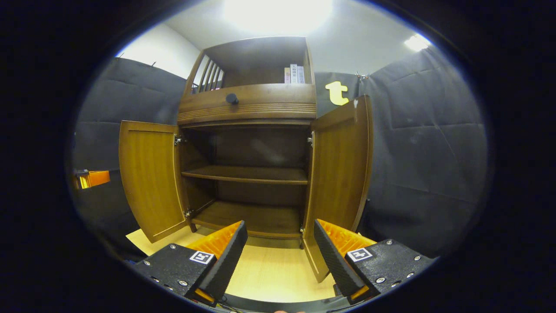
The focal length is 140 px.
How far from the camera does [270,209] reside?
2.514 feet

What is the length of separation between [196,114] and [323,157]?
1.574 feet

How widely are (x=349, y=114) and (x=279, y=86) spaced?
31.6 centimetres

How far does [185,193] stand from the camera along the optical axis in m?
0.508

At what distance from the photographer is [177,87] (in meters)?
1.047

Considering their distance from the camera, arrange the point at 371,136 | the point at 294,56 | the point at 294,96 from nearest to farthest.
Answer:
the point at 371,136, the point at 294,96, the point at 294,56

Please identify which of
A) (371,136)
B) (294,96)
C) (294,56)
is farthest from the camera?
(294,56)

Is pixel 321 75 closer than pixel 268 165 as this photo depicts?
No

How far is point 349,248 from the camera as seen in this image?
7.6 centimetres

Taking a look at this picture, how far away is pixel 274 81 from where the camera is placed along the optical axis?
734 millimetres

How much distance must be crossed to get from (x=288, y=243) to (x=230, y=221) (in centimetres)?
30.1

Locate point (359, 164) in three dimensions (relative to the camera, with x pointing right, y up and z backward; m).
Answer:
(0.120, -0.008, -0.184)

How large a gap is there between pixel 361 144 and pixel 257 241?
2.108ft

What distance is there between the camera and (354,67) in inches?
41.23

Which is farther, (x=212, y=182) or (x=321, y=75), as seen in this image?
(x=321, y=75)

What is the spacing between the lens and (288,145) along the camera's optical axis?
0.777 metres

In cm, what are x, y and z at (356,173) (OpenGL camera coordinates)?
(11.9, -2.3, -18.9)

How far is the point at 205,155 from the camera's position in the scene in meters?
0.695

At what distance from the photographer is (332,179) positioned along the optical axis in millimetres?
284

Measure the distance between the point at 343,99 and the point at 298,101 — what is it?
925 millimetres

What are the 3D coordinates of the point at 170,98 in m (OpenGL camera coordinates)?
(-1.174, 0.763, -1.008)

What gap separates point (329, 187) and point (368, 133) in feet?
0.604

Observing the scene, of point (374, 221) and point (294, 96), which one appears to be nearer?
point (294, 96)
